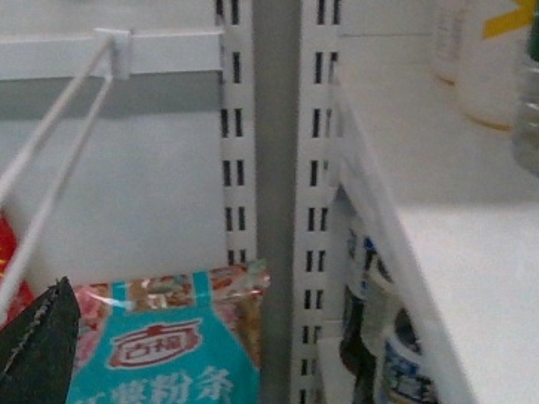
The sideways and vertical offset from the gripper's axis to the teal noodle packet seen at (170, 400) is 3in left and 11in down.
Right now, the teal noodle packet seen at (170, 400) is 14in from the gripper tips.
